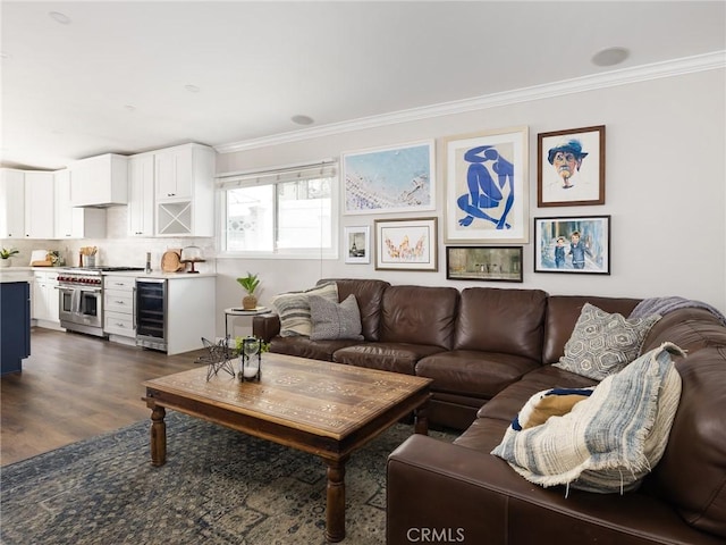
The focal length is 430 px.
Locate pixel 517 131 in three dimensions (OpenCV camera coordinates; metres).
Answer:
(1.28, -1.17, 3.59)

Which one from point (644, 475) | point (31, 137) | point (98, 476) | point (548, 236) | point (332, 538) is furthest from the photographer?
point (31, 137)

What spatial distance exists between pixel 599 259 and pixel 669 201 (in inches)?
23.6

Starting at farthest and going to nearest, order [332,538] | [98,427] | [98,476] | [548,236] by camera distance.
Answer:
[548,236] → [98,427] → [98,476] → [332,538]

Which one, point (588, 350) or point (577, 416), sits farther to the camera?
point (588, 350)

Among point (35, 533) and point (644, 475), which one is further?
point (35, 533)

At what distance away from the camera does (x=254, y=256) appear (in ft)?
17.0

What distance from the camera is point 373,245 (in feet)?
14.3

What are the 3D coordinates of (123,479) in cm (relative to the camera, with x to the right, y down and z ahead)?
(-124, 107, 225)

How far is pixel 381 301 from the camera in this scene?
13.0 ft

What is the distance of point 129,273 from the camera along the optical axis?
5492 millimetres

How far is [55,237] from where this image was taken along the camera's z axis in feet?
22.6

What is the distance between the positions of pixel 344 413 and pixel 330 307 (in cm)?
188

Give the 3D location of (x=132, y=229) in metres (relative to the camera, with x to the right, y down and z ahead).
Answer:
(-3.20, -0.59, 6.01)

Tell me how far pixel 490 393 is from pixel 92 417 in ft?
9.13

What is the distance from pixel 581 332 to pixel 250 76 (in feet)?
9.75

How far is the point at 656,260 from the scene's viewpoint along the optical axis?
123 inches

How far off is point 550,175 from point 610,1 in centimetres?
134

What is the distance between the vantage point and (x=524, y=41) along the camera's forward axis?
275cm

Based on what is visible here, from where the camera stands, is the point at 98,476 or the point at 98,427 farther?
the point at 98,427

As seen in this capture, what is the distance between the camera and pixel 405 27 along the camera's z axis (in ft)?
8.52

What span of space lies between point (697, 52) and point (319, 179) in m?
3.30

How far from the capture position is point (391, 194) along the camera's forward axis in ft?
13.8
